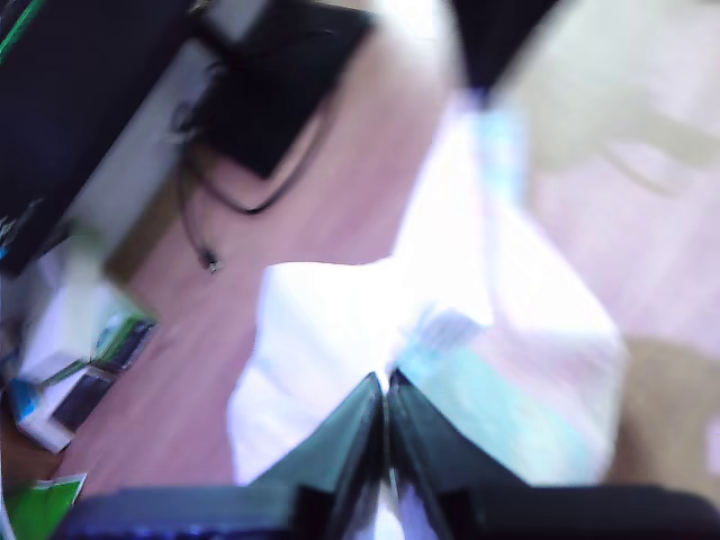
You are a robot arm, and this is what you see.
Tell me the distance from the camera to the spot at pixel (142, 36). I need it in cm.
38.6 cm

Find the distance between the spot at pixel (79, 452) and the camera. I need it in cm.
44.1 cm

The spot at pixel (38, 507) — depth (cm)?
41.5 cm

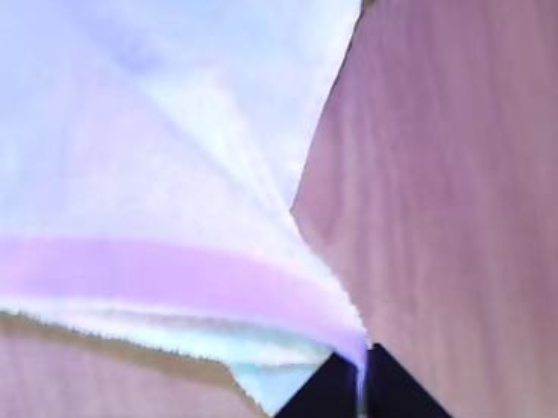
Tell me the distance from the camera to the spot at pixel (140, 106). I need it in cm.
19.2 cm

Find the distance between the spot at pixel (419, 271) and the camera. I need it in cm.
22.9 cm

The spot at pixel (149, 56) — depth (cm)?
20.0 cm

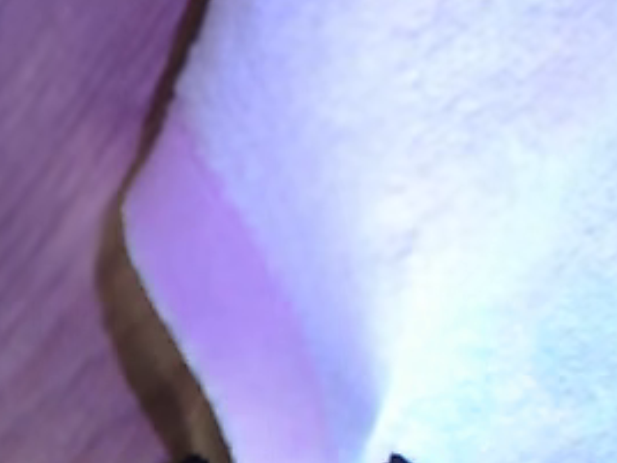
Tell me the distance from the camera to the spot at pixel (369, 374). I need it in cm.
14.8 cm

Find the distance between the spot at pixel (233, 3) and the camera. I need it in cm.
13.2 cm

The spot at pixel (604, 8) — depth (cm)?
16.7 cm

